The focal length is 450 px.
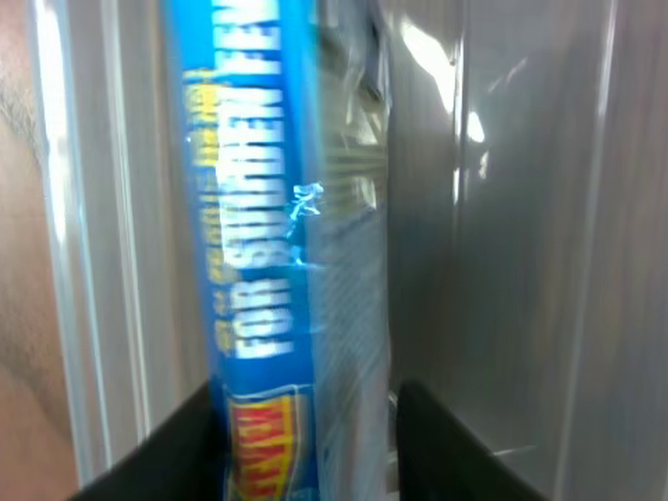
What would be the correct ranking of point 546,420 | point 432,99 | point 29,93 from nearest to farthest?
1. point 29,93
2. point 432,99
3. point 546,420

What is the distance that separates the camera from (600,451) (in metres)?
0.244

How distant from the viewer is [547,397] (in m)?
0.227

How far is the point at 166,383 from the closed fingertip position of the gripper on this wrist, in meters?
0.099

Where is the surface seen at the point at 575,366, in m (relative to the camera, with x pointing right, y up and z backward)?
(0.119, -0.057, -0.228)

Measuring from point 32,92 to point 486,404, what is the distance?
22.4 cm

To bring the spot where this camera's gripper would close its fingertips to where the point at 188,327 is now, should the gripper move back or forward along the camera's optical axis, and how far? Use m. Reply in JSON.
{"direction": "forward", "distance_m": 0.075}

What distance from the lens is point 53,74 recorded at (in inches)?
5.61

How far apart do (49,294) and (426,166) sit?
15.1cm

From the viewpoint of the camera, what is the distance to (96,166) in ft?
0.496

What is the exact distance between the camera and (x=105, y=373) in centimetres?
16.5

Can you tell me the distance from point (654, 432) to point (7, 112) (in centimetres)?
33.6

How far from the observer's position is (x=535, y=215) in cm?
20.5

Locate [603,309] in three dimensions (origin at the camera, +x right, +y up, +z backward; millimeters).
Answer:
(132, -29, -227)

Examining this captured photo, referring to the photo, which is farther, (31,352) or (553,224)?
(553,224)

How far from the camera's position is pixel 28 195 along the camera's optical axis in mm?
147

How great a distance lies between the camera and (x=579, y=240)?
8.46 inches

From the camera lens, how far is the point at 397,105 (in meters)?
0.178

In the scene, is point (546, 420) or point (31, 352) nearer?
point (31, 352)

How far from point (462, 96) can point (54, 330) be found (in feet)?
0.590

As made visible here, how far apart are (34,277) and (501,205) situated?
0.186 m

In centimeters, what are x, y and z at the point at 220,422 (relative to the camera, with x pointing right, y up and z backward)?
(-1.9, -2.9, -7.5)

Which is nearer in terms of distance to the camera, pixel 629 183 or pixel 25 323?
pixel 25 323

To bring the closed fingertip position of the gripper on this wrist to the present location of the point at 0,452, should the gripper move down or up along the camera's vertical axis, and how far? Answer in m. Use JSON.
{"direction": "down", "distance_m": 0.040}

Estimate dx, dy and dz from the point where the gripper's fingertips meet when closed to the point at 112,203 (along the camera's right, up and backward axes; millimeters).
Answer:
(-73, 51, -60)

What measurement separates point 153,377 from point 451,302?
0.418ft

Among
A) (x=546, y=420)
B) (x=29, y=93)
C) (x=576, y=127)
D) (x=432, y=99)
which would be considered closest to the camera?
(x=29, y=93)
